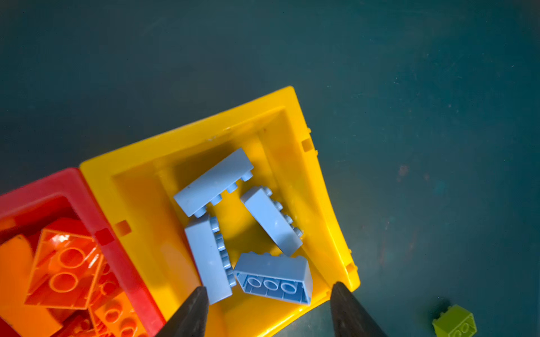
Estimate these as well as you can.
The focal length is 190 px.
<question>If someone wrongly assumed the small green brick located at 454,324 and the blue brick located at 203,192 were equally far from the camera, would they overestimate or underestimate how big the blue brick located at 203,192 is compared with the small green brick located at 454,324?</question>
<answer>Overestimate.</answer>
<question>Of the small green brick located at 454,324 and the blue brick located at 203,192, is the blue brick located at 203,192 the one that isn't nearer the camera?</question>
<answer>No.</answer>
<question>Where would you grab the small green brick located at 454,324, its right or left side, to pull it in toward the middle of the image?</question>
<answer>Left.</answer>
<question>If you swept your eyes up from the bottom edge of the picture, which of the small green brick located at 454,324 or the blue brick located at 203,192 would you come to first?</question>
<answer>The small green brick.</answer>
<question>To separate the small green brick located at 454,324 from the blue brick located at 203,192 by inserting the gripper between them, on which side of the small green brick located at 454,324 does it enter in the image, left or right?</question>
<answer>Left.</answer>
